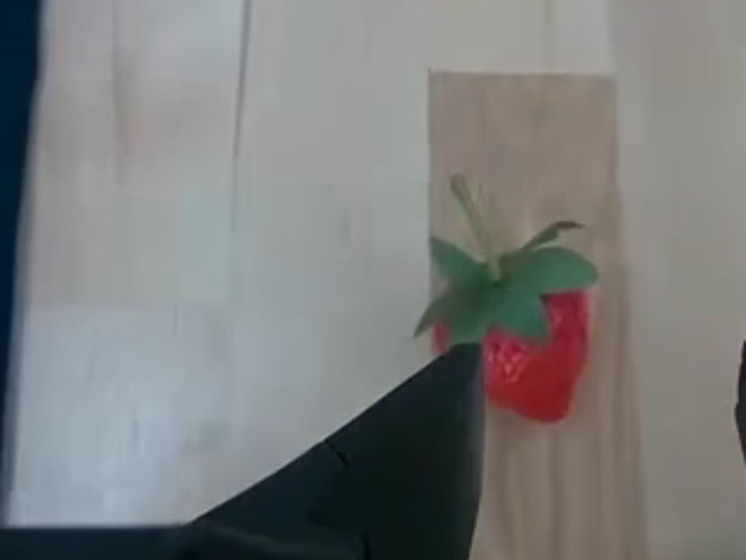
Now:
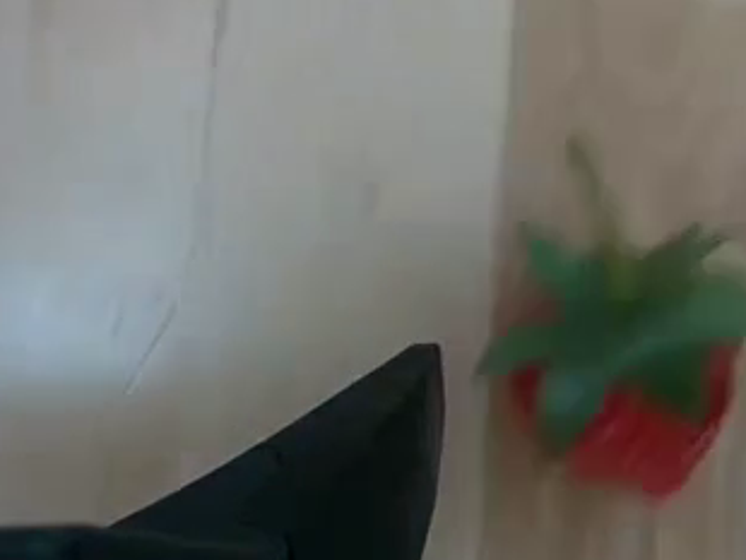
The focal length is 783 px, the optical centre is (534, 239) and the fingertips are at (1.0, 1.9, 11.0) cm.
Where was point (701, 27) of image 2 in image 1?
[563, 102]
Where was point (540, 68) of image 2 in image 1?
[450, 140]
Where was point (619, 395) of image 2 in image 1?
[506, 345]
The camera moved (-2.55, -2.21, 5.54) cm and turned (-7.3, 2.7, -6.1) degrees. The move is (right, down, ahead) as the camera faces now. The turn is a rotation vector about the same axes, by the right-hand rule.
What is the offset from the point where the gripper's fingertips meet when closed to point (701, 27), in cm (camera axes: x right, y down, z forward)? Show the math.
Match in image 1: (563, 102)
Lens distortion: small
With the camera's turn undone = (563, 102) rotated by (7.3, -2.7, 6.1) degrees = (547, -1)
Parallax in x = 547 − 701 = -154 px
Pixels from centre = 547 − 534 = 13 px
Depth = (focal length × move right − pixels from centre × move ahead) ÷ parallax = (783 × (-2.55) − 13 × 5.54) ÷ (-154) = (-1996.65 − 72.02) ÷ (-154) = -2068.67 ÷ (-154) = 13.4 cm
Right of the camera = (x − centre x) × depth ÷ focal length = (701 − 534) × 13.4 ÷ 783 = 2.9 cm
Down from the camera = (y − centre y) × depth ÷ focal length = (27 − 239) × 13.4 ÷ 783 = -3.6 cm
Offset = (right, down, depth) − fingertips = (2.9, -3.6, 13.4) − (1.0, 1.9, 11.0) = (1.9, -5.5, 2.4) cm
Between the fingers? no
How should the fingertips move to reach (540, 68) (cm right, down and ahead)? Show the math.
Match in image 1: (450, 140)
Lens distortion: small
With the camera's turn undone = (450, 140) rotated by (7.3, -2.7, 6.1) degrees = (427, 25)
Parallax in x = 427 − 540 = -113 px
Pixels from centre = 427 − 534 = -107 px
Depth = (focal length × move right − pixels from centre × move ahead) ÷ parallax = (783 × (-2.55) − (-107) × 5.54) ÷ (-113) = (-1996.65 − (-592.78)) ÷ (-113) = -1403.87 ÷ (-113) = 12.4 cm
Right of the camera = (x − centre x) × depth ÷ focal length = (540 − 534) × 12.4 ÷ 783 = 0.1 cm
Down from the camera = (y − centre y) × depth ÷ focal length = (68 − 239) × 12.4 ÷ 783 = -2.7 cm
Offset = (right, down, depth) − fingertips = (0.1, -2.7, 12.4) − (1.0, 1.9, 11.0) = (-0.9, -4.6, 1.4) cm
Between the fingers? no
